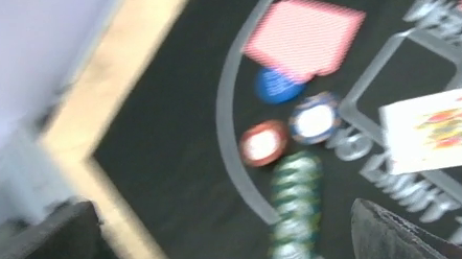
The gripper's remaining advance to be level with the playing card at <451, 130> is 188 millimetres.
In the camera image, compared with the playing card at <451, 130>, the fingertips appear lower.
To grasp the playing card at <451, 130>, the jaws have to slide right.
